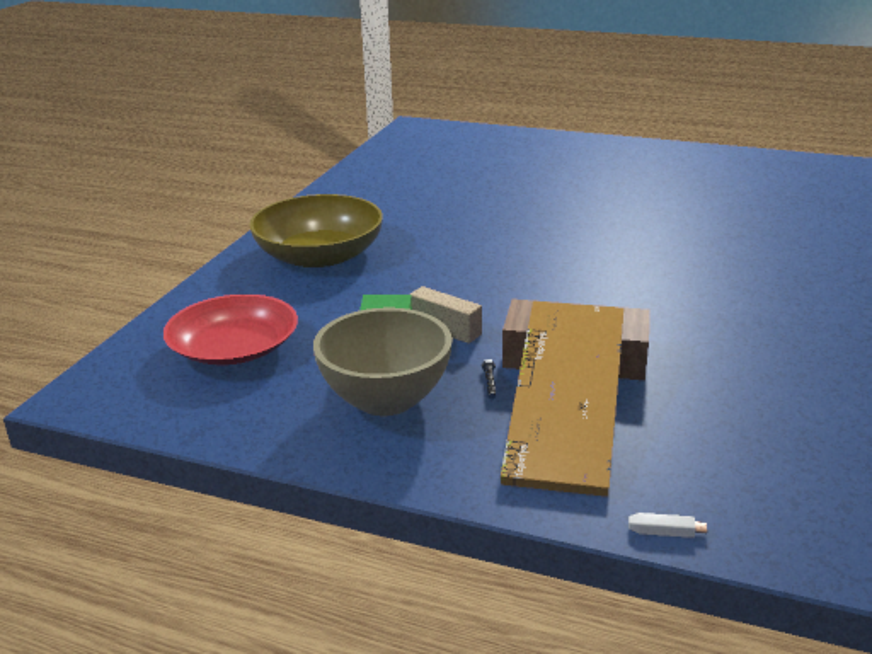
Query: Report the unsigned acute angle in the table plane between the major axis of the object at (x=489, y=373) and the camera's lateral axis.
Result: About 89 degrees.
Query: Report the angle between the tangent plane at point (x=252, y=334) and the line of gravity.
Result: About 89 degrees.
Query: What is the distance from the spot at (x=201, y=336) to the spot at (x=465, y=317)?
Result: About 8.5 inches.
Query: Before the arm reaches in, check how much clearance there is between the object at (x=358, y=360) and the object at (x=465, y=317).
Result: About 2.1 inches.
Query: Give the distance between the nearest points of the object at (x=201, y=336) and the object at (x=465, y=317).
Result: About 3.6 inches.
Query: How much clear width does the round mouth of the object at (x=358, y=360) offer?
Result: About 3.5 inches.
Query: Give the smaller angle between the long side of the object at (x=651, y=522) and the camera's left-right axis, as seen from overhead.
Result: About 8 degrees.
